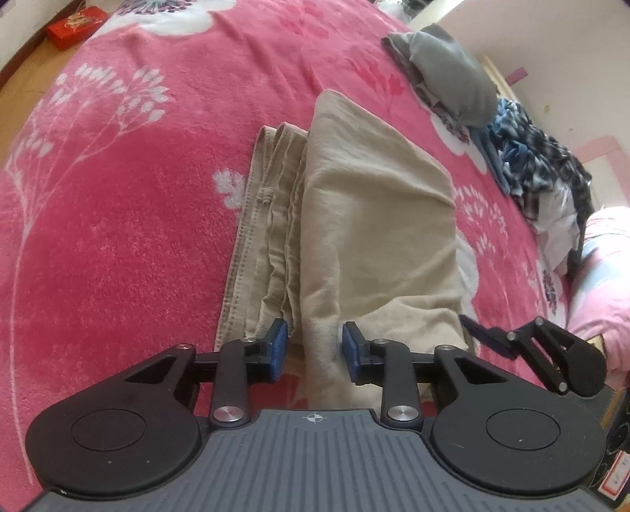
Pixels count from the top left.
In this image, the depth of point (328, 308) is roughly 14.8 cm.
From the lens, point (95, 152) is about 16.4 cm away.
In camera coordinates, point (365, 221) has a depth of 18.9 cm.
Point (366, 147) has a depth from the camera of 20.0 cm.
